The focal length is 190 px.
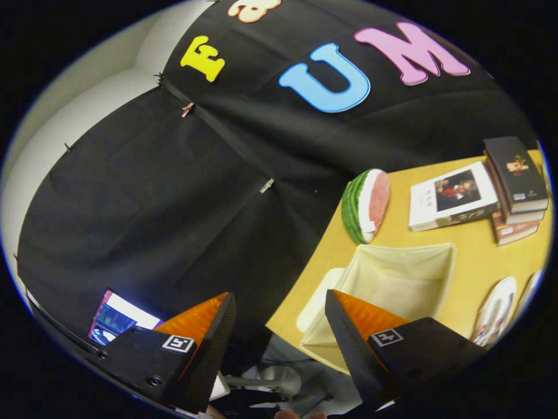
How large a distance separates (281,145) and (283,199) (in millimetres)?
354

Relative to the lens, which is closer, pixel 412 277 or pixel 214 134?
pixel 412 277

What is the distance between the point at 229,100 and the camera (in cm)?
83.8

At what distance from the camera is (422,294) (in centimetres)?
29.3

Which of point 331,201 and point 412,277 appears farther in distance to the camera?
point 331,201

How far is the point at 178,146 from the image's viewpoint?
90.1 centimetres

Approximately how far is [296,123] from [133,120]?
989mm

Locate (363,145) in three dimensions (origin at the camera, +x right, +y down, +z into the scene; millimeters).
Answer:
(369, -324, 738)

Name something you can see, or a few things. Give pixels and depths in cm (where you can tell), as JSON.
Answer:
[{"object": "table", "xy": [474, 261]}, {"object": "square black-and-white marker", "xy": [178, 343], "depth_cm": 5.7}, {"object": "dark book", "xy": [517, 168]}, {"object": "white book", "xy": [453, 196]}]

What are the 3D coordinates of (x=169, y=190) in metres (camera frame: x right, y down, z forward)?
(-0.548, -0.114, 0.843)

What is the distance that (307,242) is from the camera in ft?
3.678

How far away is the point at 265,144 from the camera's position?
100.0 centimetres

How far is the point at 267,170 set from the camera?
1062 millimetres

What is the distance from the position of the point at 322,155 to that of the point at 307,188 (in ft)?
0.858

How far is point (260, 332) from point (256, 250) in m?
0.576

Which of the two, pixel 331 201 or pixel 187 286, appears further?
pixel 331 201

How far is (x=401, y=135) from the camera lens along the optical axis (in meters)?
0.602

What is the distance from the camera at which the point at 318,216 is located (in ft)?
3.771
